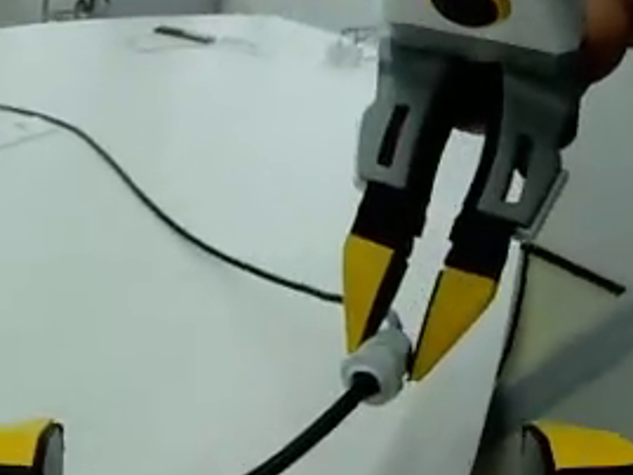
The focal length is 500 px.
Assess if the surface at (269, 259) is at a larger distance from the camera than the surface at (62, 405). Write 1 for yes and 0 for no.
1
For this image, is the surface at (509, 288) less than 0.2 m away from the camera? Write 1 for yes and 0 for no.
0
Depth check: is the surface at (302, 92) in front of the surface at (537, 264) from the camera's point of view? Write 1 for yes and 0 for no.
1
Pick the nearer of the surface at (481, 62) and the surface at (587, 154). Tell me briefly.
The surface at (481, 62) is the nearer one.
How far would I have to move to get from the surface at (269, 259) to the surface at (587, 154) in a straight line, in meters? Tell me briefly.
Looks like 2.213 m.
